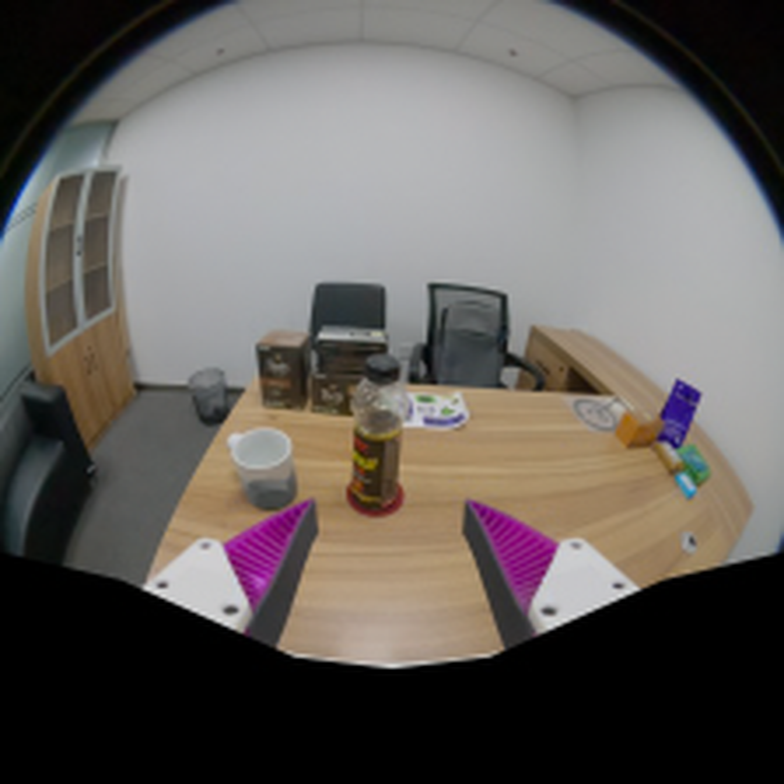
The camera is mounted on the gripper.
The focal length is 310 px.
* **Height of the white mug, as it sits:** 9.1 cm
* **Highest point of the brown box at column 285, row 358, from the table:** 14.9 cm
